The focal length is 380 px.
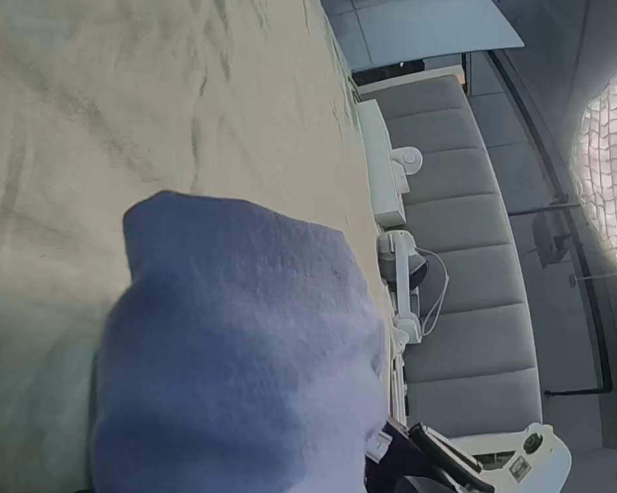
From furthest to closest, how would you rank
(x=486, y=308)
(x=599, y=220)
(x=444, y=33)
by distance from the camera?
(x=444, y=33) > (x=599, y=220) > (x=486, y=308)

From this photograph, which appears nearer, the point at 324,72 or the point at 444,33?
the point at 324,72

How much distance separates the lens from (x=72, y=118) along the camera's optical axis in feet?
0.292

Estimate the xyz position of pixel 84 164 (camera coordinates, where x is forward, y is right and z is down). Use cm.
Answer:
(9.2, -6.1, -2.5)

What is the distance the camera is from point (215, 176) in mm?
167

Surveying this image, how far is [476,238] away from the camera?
0.942m

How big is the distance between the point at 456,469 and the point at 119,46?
0.255 m

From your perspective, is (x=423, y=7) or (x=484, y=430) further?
(x=423, y=7)

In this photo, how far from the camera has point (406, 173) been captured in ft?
2.949

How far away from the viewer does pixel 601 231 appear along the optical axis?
114.9cm

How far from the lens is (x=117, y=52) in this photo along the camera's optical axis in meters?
0.111

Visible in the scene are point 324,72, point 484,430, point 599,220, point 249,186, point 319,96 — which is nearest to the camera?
point 249,186

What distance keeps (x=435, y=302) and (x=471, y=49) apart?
2.496 meters

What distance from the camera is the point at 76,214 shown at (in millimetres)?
87

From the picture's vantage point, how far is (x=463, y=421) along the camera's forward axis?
77.7 cm

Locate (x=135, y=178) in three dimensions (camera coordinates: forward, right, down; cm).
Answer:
(11.3, -5.5, -2.4)

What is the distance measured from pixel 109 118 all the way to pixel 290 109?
244 millimetres

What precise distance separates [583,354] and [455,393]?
156.33 inches

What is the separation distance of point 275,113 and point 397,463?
259mm

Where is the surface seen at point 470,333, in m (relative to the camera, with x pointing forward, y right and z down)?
(0.852, 0.403, 0.202)

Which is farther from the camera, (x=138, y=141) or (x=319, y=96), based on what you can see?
(x=319, y=96)

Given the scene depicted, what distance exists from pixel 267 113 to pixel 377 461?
0.241m

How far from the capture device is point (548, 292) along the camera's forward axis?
12.532 feet
